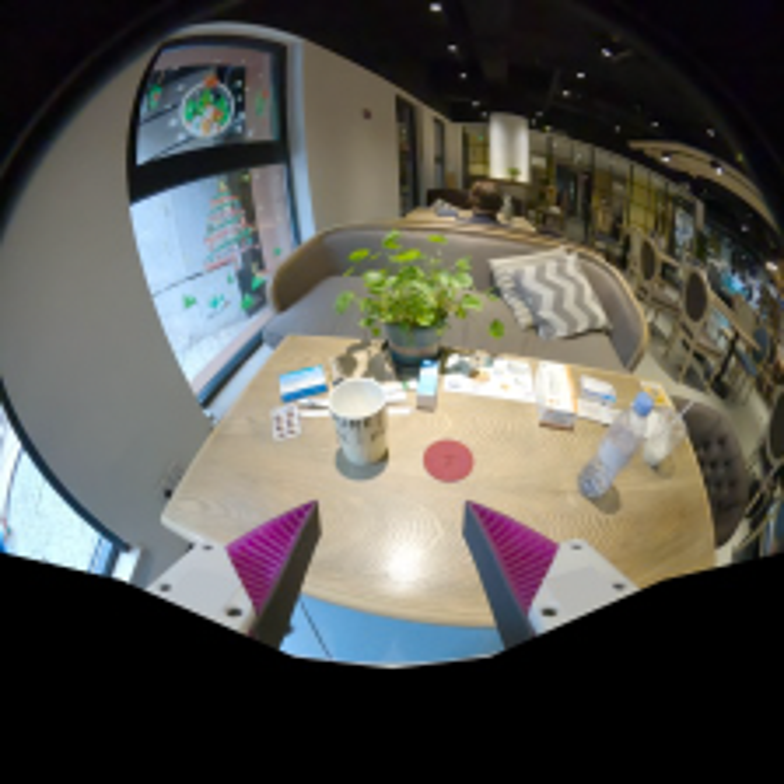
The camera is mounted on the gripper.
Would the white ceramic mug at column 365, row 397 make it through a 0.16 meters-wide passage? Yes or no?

yes

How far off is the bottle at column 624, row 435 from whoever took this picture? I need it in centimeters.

about 34.5 centimeters

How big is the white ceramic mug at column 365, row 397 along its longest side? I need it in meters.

about 0.141 meters

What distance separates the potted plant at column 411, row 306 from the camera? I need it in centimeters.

about 60.7 centimeters

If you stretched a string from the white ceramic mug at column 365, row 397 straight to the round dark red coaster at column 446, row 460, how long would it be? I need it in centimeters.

about 17.8 centimeters

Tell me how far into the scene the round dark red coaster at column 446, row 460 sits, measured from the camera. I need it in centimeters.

about 52.2 centimeters

